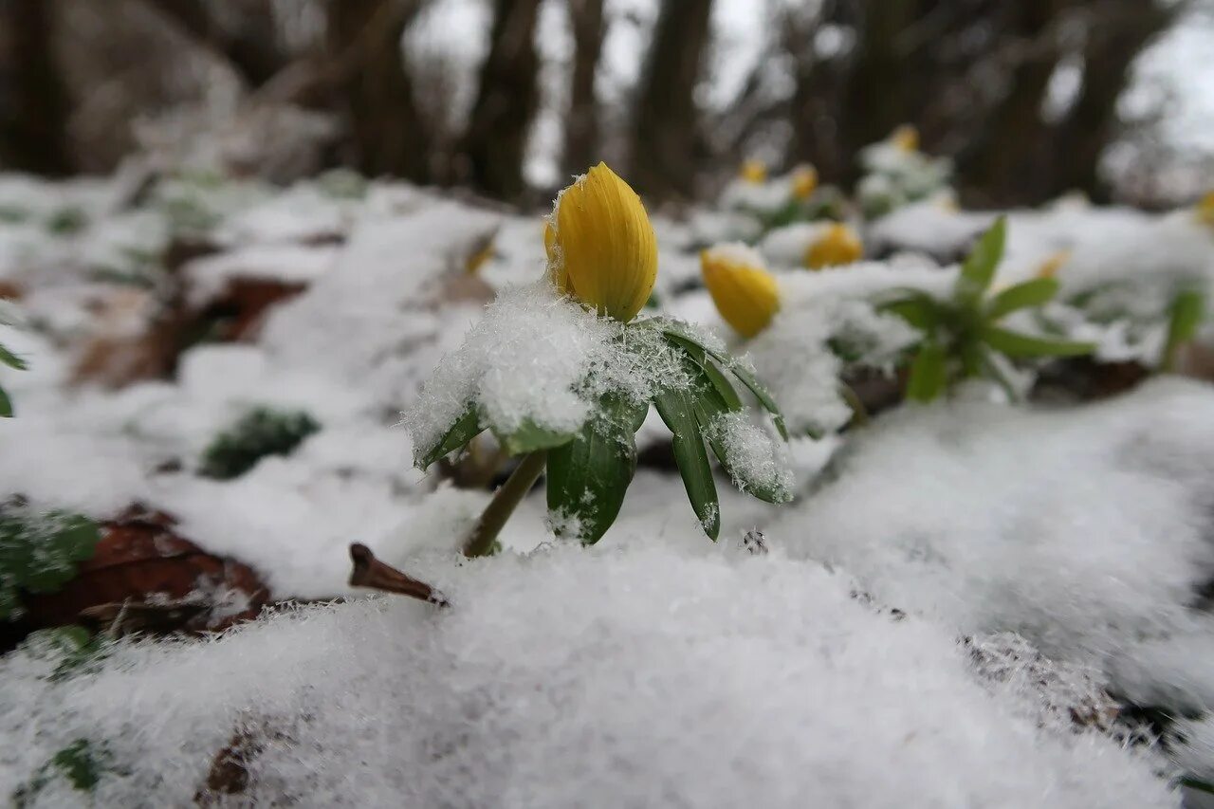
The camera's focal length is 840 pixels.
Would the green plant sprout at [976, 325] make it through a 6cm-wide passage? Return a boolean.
true

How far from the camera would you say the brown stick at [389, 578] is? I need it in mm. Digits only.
106

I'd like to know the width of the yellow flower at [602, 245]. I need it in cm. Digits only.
1.6

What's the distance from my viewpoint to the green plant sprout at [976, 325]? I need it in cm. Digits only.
18.4

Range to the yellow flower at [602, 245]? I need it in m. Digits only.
0.122

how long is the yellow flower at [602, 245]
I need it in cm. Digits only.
2.2

